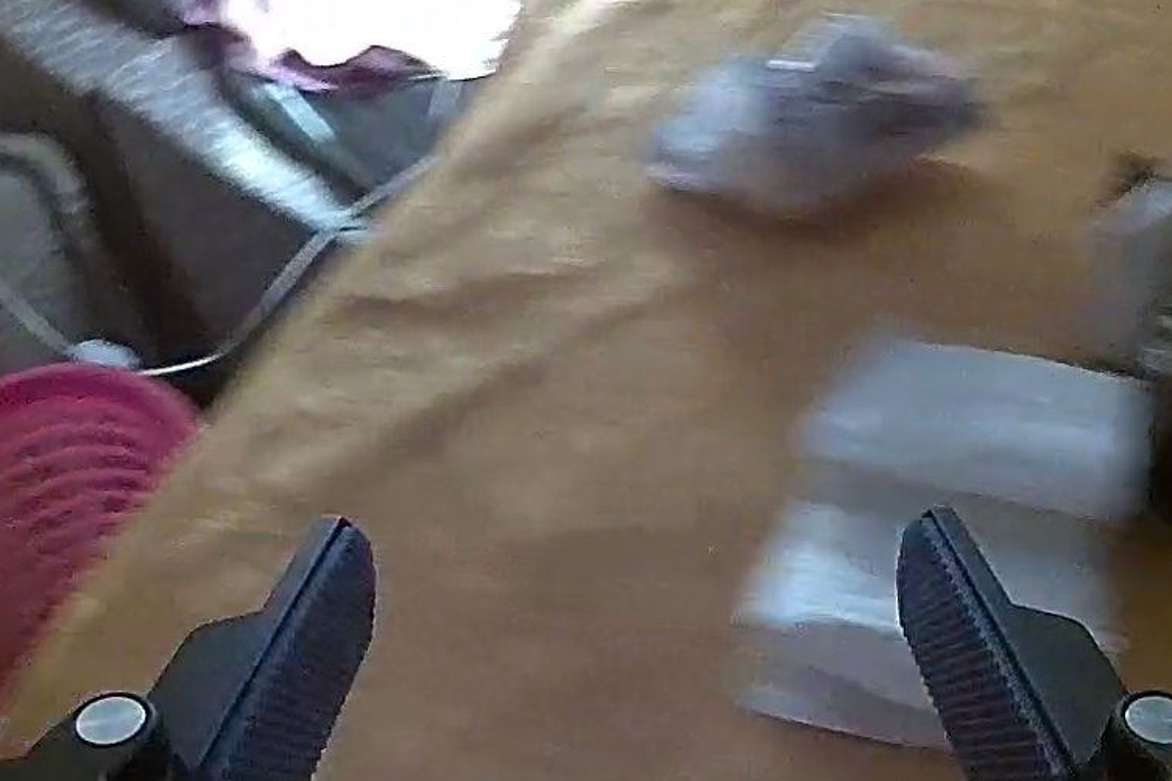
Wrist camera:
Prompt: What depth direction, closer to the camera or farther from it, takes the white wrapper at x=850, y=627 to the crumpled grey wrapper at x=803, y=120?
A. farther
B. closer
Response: A

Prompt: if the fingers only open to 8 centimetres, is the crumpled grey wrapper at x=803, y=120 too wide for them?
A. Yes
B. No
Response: B

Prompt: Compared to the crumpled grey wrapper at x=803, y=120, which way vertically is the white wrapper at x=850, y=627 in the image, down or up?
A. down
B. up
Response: A

